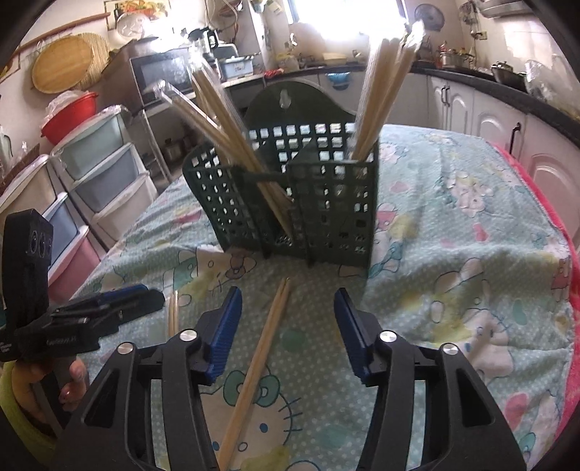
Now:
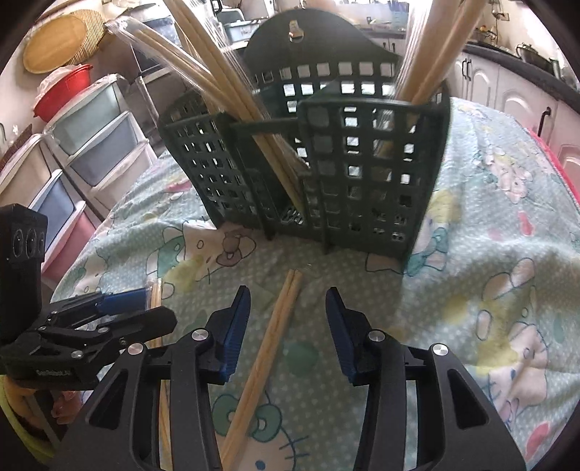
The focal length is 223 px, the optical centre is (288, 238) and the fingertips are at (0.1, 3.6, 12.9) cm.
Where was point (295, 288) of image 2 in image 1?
[286, 291]
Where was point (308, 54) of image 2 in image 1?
[294, 117]
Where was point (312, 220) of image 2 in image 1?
[298, 242]
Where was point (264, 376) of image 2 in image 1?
[265, 354]
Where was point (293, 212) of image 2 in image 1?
[284, 237]
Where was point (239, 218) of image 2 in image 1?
[242, 242]
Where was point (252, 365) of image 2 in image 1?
[256, 347]
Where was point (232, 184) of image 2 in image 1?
[239, 216]
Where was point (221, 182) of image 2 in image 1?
[230, 215]
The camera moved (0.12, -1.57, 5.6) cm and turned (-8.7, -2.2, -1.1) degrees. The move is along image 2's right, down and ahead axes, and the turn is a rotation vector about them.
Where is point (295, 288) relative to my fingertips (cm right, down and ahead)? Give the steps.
Match in image 1: (286, 291)
Lens distortion: small
Corrected for the turn = (286, 291) rotated by (8.7, 2.2, 1.1) degrees = (294, 256)
Disparity in y = 256 - 288 = -32 px
Pixels from centre = 256 - 238 = 18 px
Depth = (focal length * move down - pixels from centre * move ahead) / disparity = (223 * (-1.57) - 18 * 5.6) / (-32) = (-350.11 - 100.8) / (-32) = -450.91 / (-32) = 14.1 cm
Right of the camera = (x - centre x) * depth / focal length = (295 - 288) * 14.1 / 223 = 0.4 cm
Down from the camera = (y - centre y) * depth / focal length = (288 - 238) * 14.1 / 223 = 3.2 cm
From the fingertips = (right, down, depth) - fingertips = (0.4, 3.2, 14.1) - (0.1, 3.6, 12.9) = (0.3, -0.4, 1.2) cm
Between the fingers? maybe
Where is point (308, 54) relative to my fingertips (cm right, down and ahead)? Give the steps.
Match in image 1: (294, 117)
Lens distortion: too large to triangulate
Estimated depth ≈ 11.5 cm
Right of the camera ≈ 1.4 cm
Down from the camera ≈ -12.8 cm
From the fingertips = (right, down, depth) - fingertips = (1.4, -12.8, 11.5) - (0.1, 3.6, 12.9) = (1.3, -16.4, -1.4) cm
Between the fingers? no
